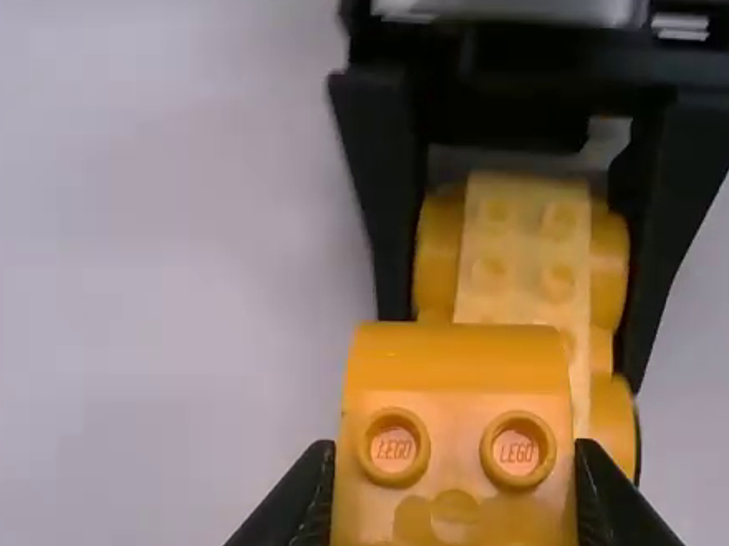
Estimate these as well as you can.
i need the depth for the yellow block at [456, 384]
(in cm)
8.7 cm
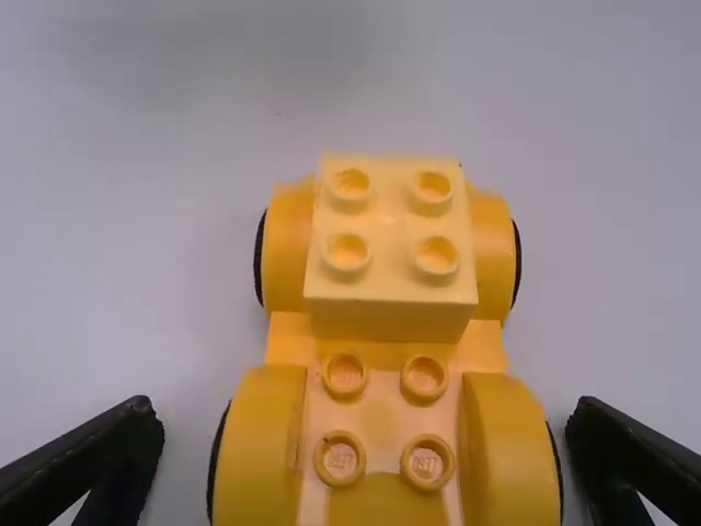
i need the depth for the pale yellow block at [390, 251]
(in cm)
8.3 cm
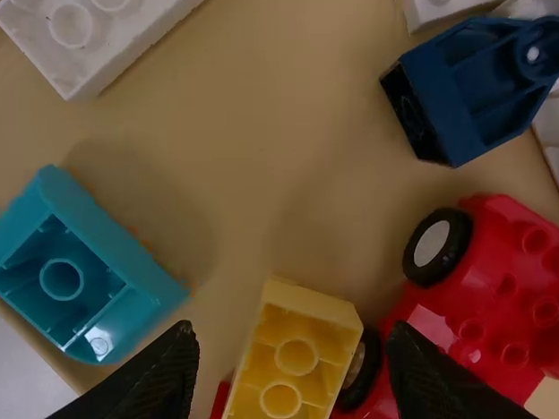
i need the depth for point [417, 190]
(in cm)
12.3 cm
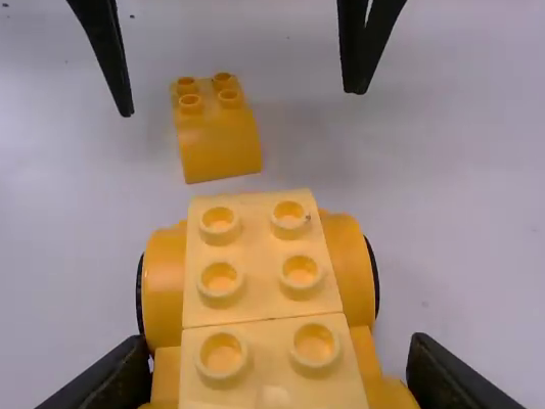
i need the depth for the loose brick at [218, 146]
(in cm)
16.0 cm
